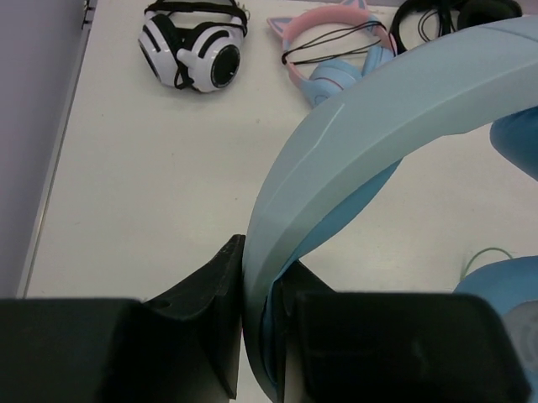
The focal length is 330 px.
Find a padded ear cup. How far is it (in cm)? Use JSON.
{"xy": [477, 17], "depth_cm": 52.0}
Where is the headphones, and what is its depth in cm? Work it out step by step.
Pixel: (198, 58)
Opposite edges: (139, 46), (239, 46)
Apparent size = 239 − 139 = 100 px
Real size ≈ 14.2 cm
Distance from the camera = focal length × real size ÷ apparent size = 330 × 14.2 ÷ 100 = 46.9 cm
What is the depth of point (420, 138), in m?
0.071
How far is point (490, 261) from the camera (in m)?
0.472
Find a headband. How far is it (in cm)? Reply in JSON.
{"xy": [316, 16], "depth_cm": 54.4}
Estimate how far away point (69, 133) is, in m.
0.518
